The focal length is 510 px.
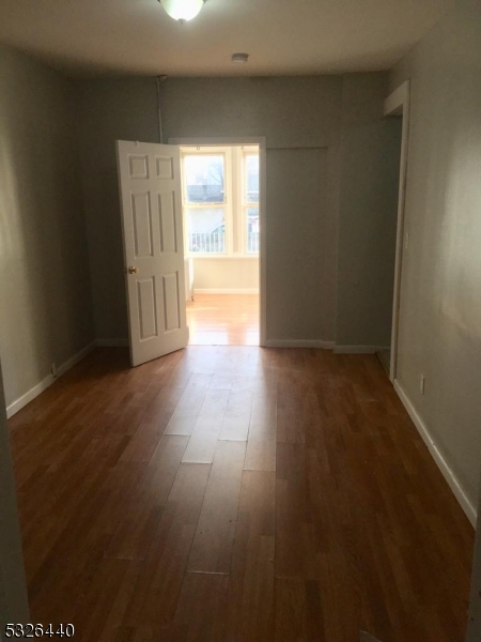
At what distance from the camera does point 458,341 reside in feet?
8.80

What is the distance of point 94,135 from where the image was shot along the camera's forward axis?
16.3 feet

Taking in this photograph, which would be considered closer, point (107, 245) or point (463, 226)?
point (463, 226)

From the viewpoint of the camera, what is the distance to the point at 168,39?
351 centimetres

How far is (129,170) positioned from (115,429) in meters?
2.27

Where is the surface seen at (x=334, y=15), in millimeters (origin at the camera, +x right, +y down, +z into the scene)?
(553, -1805, 3025)

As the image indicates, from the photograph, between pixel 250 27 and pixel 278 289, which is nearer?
pixel 250 27

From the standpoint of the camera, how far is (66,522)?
8.18 ft

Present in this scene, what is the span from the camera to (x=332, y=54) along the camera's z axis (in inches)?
154

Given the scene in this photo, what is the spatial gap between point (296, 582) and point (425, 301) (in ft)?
6.36

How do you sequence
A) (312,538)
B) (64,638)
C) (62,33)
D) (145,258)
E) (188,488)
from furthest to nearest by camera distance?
(145,258) > (62,33) > (188,488) > (312,538) > (64,638)

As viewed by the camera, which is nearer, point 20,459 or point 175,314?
point 20,459

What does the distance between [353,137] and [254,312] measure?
2840mm

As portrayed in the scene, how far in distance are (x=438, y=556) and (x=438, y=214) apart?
1868 mm

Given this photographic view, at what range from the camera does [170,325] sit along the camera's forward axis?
5145mm

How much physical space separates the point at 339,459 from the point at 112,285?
3182mm

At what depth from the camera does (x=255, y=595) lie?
204cm

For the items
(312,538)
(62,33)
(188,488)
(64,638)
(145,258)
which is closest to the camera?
(64,638)

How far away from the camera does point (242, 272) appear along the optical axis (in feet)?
27.2

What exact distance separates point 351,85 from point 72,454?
388 centimetres

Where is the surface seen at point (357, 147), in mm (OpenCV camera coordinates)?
(1079, -1601, 4715)

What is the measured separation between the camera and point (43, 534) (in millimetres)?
2408

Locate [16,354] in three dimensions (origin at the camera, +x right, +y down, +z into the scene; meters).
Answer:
(-1.67, 0.25, 3.82)
